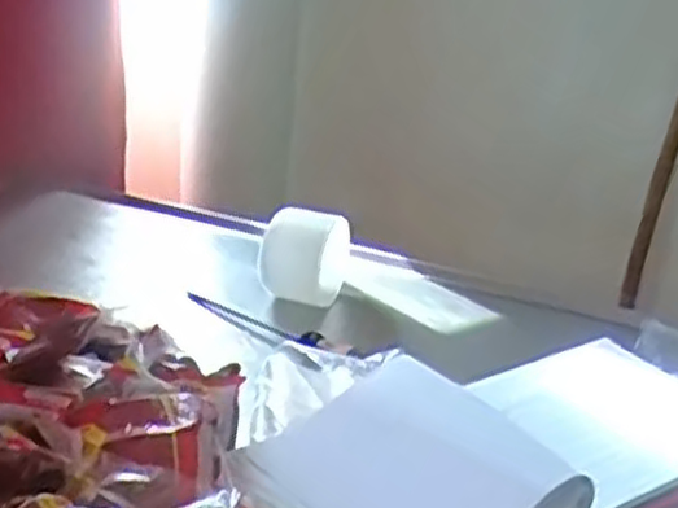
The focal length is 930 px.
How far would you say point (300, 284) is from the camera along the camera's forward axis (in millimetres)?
1117

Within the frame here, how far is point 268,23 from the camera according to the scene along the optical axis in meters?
1.327

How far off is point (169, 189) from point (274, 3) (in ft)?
1.374

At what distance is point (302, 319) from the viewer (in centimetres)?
113.0

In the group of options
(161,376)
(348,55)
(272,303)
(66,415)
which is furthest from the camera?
(348,55)

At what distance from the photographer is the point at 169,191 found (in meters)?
1.577

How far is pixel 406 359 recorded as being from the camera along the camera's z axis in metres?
0.909

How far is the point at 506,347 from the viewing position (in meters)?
1.122

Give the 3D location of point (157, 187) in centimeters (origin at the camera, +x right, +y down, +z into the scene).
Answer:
(-31.2, -11.5, 158.5)

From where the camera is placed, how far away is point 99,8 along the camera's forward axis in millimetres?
1181

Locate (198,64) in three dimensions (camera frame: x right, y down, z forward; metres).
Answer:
(-0.210, -0.285, 1.386)

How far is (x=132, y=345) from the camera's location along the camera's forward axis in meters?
0.767

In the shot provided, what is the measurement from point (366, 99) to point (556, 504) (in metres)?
0.793

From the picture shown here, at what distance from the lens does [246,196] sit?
5.638ft

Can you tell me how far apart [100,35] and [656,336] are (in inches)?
31.28

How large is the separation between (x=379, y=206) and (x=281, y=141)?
8.53 inches

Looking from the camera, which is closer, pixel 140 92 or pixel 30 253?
pixel 30 253

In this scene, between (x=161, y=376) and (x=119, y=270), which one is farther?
(x=119, y=270)

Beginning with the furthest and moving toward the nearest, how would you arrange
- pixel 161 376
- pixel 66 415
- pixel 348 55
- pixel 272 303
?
pixel 348 55 > pixel 272 303 > pixel 161 376 > pixel 66 415

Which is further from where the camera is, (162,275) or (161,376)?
(162,275)

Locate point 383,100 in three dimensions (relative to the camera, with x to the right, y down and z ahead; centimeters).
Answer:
(6.7, -23.4, 141.5)

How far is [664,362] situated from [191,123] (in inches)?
31.65

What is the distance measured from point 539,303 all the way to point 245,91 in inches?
23.15
